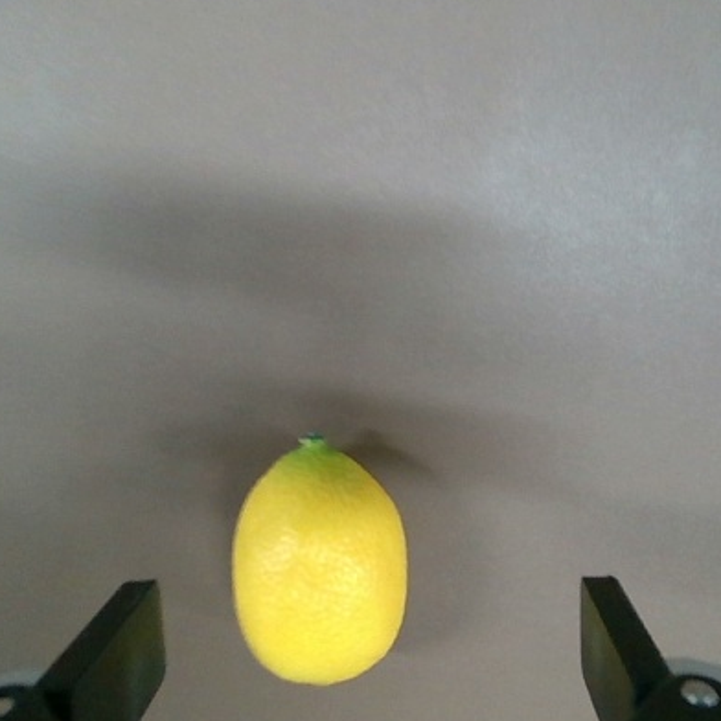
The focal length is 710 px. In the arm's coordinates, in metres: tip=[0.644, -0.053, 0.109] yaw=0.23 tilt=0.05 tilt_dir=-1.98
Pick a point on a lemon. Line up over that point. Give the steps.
Lemon: at (319, 567)
Going straight down, the gripper lands at: (396, 445)
Gap right in the image ≈ -0.020 m
Gap up in the image ≈ -0.014 m
Image right, in the arm's axes = (cos(yaw), sin(yaw)) = (cos(0.23), sin(0.23)) = (0.974, 0.228)
Image up, in the arm's axes = (-sin(yaw), cos(yaw)) = (-0.228, 0.974)
Move = gap right · image right + gap up · image up = -0.020 · (0.974, 0.228) + (-0.014) · (-0.228, 0.974) = (-0.016, -0.018) m
Target = tip + move = (0.644, -0.053) + (-0.016, -0.018) = (0.628, -0.071) m
Length of the move = √((-0.016)² + (-0.018)²) = 0.024 m
Lined up before the move (within 0.02 m)? 0.024 ≥ 0.02, so no
